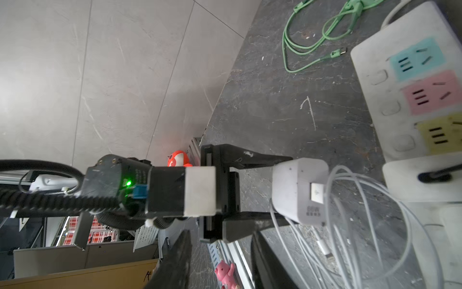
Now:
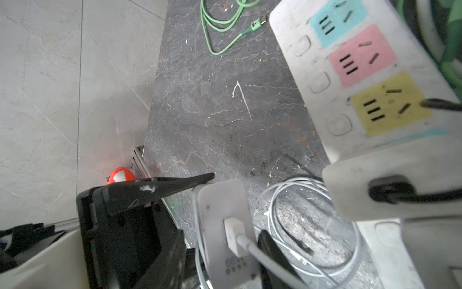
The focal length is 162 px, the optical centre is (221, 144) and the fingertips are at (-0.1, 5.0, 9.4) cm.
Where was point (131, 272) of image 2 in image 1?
[225, 205]
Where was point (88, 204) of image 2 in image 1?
[206, 153]
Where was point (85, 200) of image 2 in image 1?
[205, 150]
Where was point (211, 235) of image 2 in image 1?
[301, 188]
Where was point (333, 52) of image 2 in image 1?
[408, 86]
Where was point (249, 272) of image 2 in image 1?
[321, 220]
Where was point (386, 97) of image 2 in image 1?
[451, 126]
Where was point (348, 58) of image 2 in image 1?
[420, 92]
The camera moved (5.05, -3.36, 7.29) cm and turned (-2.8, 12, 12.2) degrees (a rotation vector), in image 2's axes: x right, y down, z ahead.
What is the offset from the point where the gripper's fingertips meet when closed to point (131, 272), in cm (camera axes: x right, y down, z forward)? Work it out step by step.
Same point in image 1: (225, 205)
Lens distortion: small
Without the rotation = (225, 205) rotated by (2.8, -12, -12.2) degrees = (203, 198)
Shift in y = 198 - 272 = -74 px
Pixels from centre = 198 - 144 = 54 px
Depth = (focal length * move down - pixels from centre * move ahead) / shift = (162 * (-3.36) - 54 * 7.29) / (-74) = (-544.32 - 393.66) / (-74) = -937.98 / (-74) = 12.7 cm
Right of the camera ~ -7.0 cm
Down from the camera ~ 9.4 cm
Offset = (right, down, depth) - fingertips = (-7.0, 9.4, 12.7) - (-0.1, 5.0, 9.4) = (-6.9, 4.4, 3.3) cm
If I closed now, would that point be between the fingertips? no
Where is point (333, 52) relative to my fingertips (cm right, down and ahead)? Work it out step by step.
Same point in image 1: (408, 86)
Lens distortion: small
Without the rotation = (408, 86) rotated by (2.8, -12, -12.2) degrees = (333, 59)
Shift in y = 59 - 52 = 7 px, too small to triangulate
Depth by eye ~ 14.4 cm
Right of the camera ~ 10.0 cm
Down from the camera ~ -7.6 cm
Offset = (right, down, depth) - fingertips = (10.0, -7.6, 14.4) - (-0.1, 5.0, 9.4) = (10.1, -12.6, 5.0) cm
If I closed now, would that point be between the fingertips? no
